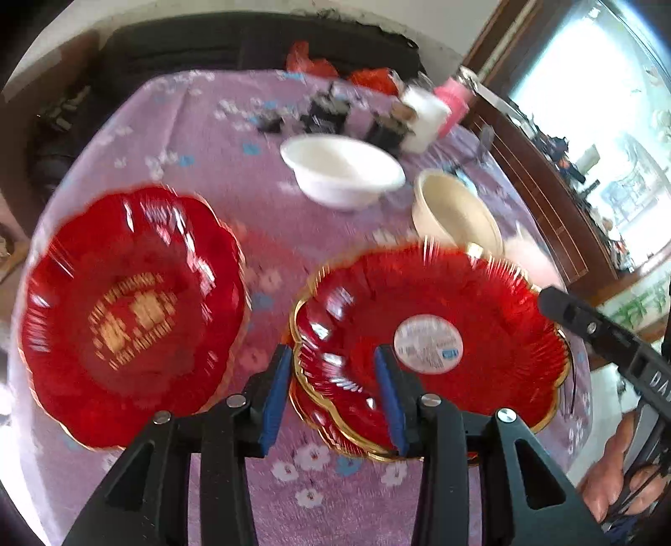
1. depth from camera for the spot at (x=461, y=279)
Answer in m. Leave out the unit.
0.165
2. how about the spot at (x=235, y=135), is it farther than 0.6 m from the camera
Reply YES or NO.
NO
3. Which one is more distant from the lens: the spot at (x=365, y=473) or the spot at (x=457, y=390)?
spot at (x=365, y=473)
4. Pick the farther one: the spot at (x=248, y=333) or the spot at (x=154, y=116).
spot at (x=154, y=116)
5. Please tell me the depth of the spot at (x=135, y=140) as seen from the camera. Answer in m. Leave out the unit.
0.233
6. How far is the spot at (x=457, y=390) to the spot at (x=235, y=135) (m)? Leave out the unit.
0.376
